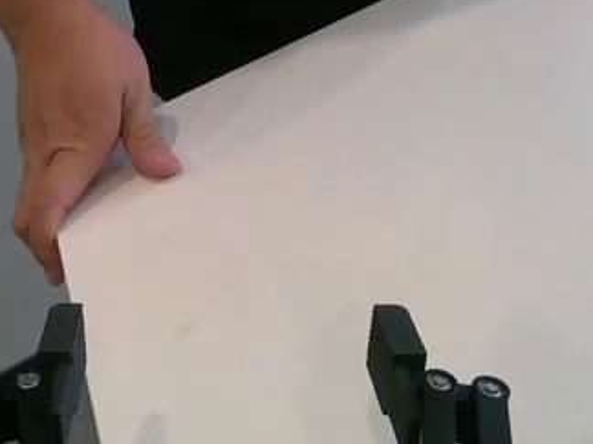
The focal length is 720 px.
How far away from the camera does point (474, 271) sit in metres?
0.26

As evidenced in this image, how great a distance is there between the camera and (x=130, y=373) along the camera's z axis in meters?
0.27

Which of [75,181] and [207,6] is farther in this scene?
[207,6]

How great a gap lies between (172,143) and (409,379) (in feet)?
0.89

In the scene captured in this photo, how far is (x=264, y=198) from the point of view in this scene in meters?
0.33

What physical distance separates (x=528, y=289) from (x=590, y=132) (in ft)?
0.29

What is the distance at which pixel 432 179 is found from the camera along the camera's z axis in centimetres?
30.9

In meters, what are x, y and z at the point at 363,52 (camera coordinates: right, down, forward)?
(0.039, -0.100, 0.425)

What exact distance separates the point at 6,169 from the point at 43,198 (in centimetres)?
97.3

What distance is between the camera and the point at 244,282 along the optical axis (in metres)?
0.29

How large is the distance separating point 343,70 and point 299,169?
0.10 m

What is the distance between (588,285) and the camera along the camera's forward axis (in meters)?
0.24

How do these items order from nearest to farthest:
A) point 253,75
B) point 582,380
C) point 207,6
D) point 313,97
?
point 582,380, point 313,97, point 253,75, point 207,6

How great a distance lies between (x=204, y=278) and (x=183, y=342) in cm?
3.4

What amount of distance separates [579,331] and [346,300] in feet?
0.24

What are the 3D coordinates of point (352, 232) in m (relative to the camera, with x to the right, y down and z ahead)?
(0.021, 0.004, 0.296)

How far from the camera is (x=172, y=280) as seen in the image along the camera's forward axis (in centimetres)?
30.5

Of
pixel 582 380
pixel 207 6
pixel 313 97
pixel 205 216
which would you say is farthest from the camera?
pixel 207 6

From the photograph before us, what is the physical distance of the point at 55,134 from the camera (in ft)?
1.20

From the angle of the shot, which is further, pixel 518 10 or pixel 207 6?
pixel 207 6

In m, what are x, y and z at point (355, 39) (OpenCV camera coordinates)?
(0.036, -0.112, 0.441)

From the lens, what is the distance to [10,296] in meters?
1.38
